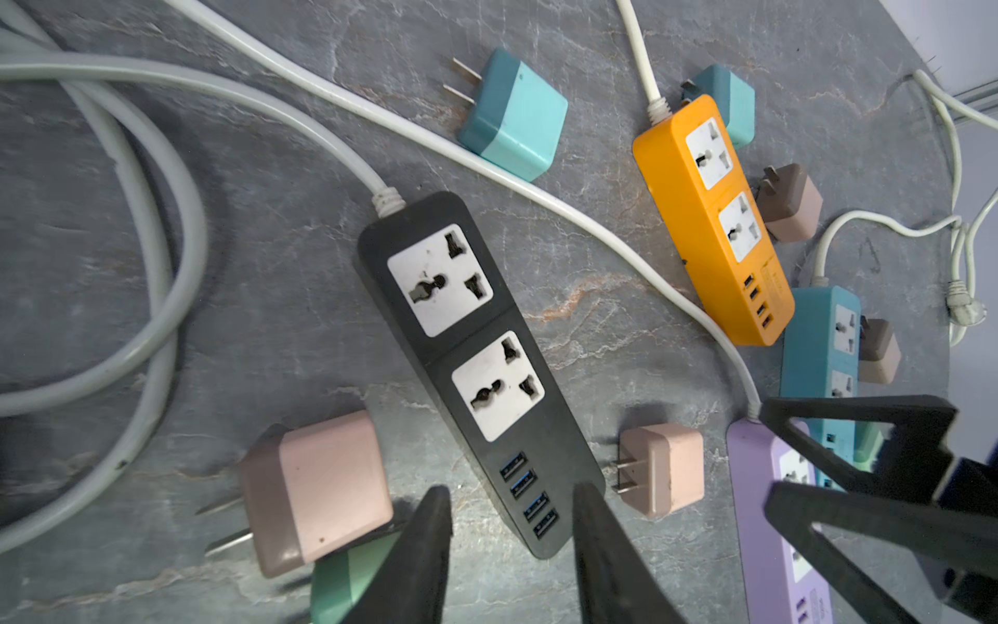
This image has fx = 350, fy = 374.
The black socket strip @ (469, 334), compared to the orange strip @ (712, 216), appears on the left side in the image.
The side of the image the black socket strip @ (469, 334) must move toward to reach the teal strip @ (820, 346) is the right.
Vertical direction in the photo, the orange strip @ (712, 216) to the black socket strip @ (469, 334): down.
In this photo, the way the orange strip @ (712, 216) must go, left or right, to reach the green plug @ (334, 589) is left.
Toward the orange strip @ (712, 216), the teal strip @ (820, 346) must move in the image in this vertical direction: up.
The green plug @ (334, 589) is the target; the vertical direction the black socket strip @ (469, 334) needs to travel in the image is down.
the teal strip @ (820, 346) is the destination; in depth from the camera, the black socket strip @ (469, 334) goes farther
